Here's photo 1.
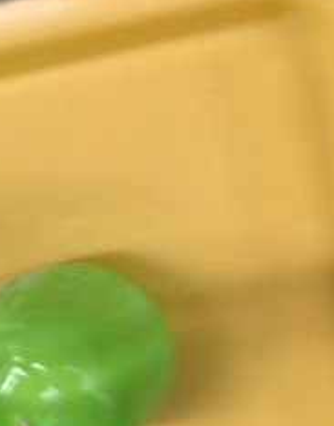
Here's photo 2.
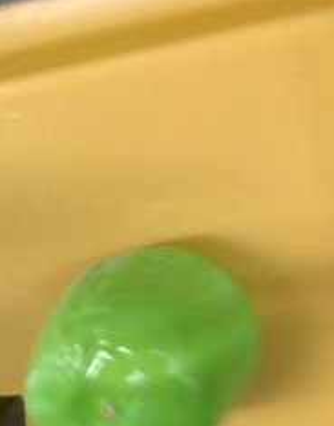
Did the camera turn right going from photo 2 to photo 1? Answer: yes
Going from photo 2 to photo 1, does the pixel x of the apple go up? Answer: no
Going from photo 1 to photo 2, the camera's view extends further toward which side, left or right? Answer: left
